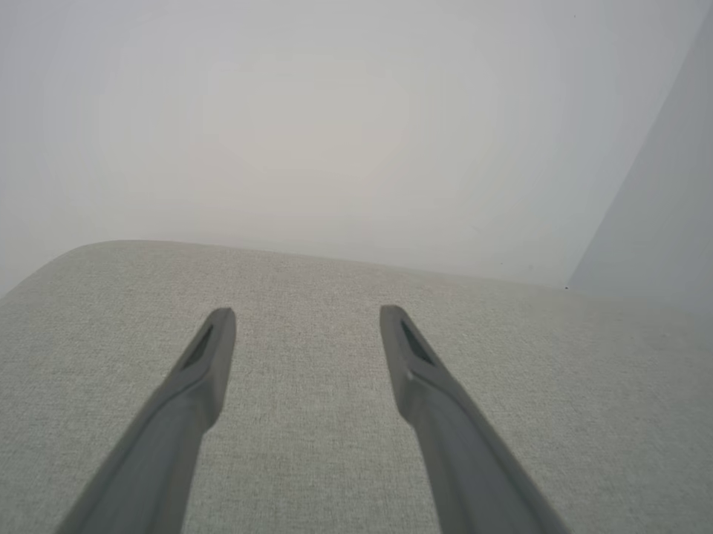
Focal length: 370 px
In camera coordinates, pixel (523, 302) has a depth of 47 cm.
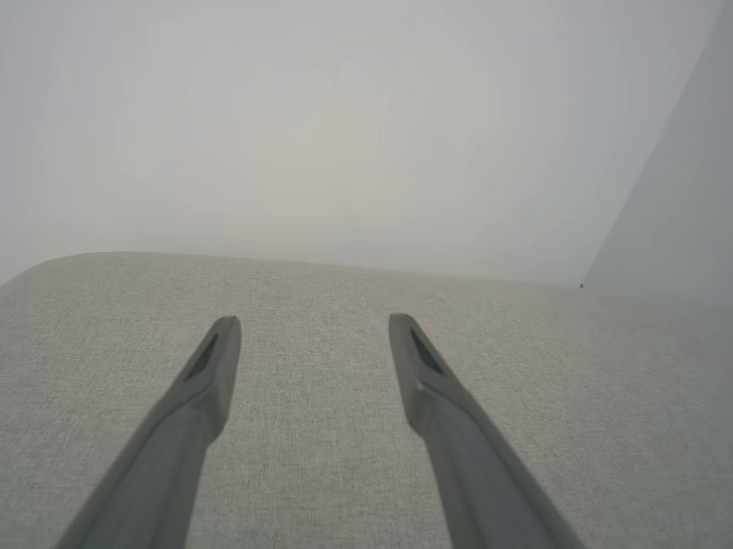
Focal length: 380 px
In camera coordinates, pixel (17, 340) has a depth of 26 cm.
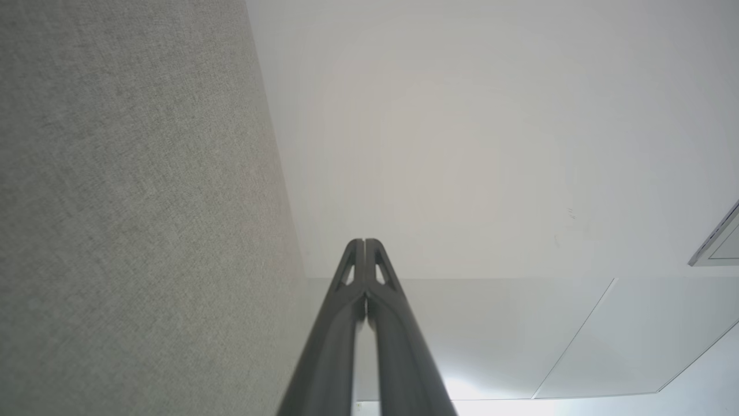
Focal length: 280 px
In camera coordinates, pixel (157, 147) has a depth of 17 cm.
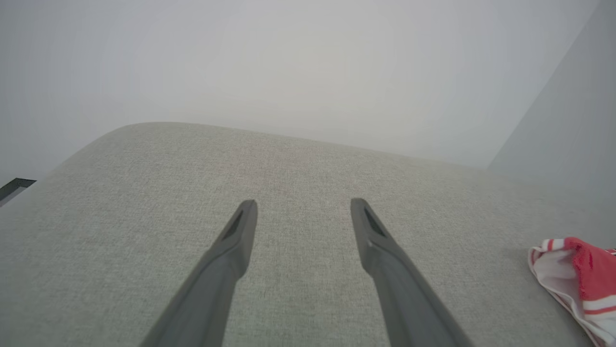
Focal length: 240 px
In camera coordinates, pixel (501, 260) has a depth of 23 cm.
